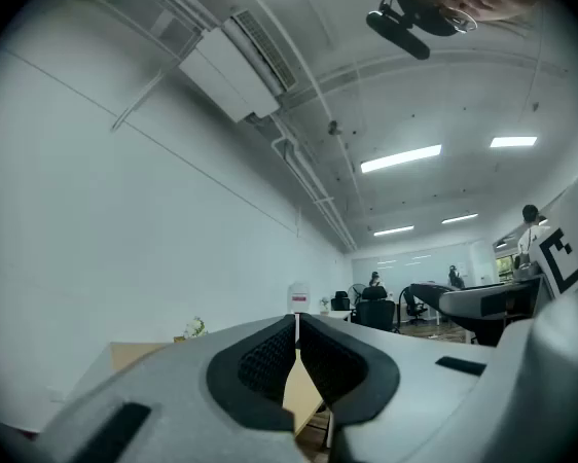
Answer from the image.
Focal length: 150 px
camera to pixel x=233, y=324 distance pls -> 124.0 centimeters.
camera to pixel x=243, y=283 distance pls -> 146.0 centimeters.
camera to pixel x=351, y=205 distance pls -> 455.5 centimeters.
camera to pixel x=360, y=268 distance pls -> 513.2 centimeters.
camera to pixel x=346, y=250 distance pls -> 557.9 centimeters.
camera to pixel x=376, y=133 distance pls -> 229.5 centimeters.
